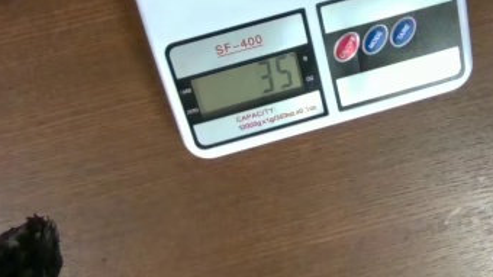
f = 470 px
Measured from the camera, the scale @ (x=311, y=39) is 22.7 cm away.
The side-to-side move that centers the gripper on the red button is 3.1 cm to the right.
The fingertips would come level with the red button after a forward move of 14.5 cm.
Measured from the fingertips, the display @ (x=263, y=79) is 13.9 cm away.
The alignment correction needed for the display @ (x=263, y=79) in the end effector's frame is 1.1 cm to the left and 2.5 cm down.
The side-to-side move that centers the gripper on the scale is 1.2 cm to the right.
